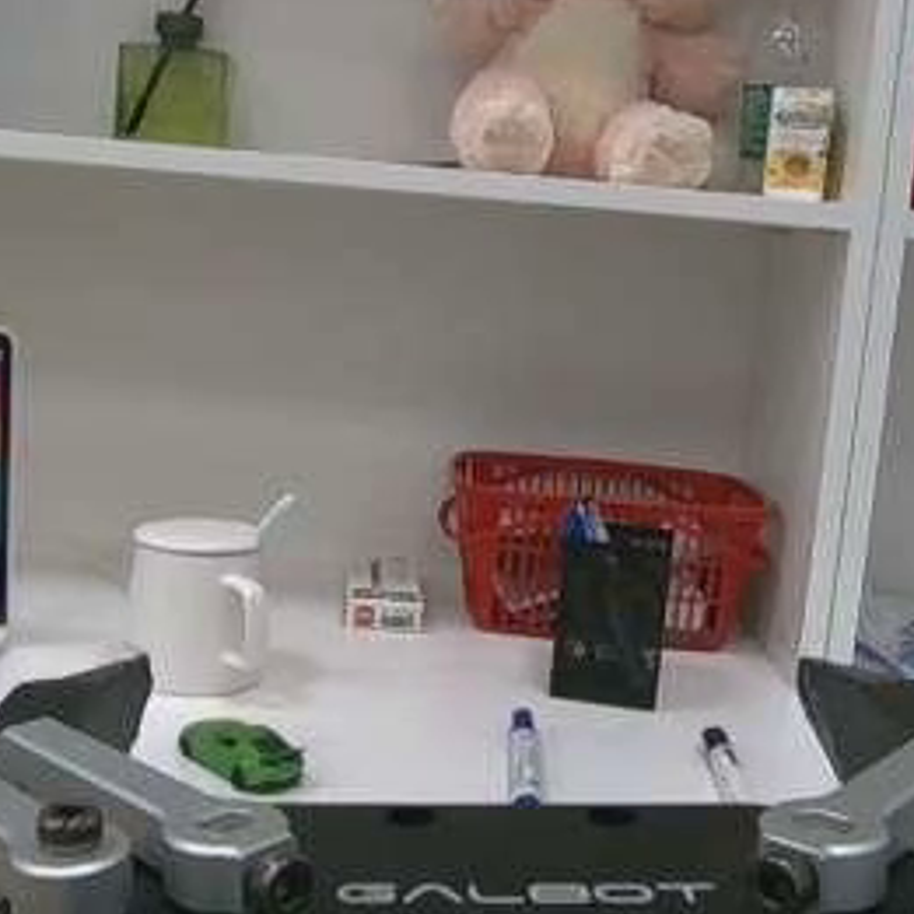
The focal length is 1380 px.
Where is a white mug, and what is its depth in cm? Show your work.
Pixel: (197, 569)
Endpoints: (199, 520), (199, 695)
Apparent size = 695 - 520 = 175 px
Actual size ≈ 10.8 cm
Distance from the camera = focal length · actual size / apparent size = 1380 · 10.8 / 175 = 85.2 cm
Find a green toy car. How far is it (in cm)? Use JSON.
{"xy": [243, 754], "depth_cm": 71.8}
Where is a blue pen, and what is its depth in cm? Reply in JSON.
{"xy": [523, 747], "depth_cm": 79.0}
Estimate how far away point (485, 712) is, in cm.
87.2
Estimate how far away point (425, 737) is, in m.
0.821
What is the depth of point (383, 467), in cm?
119.7
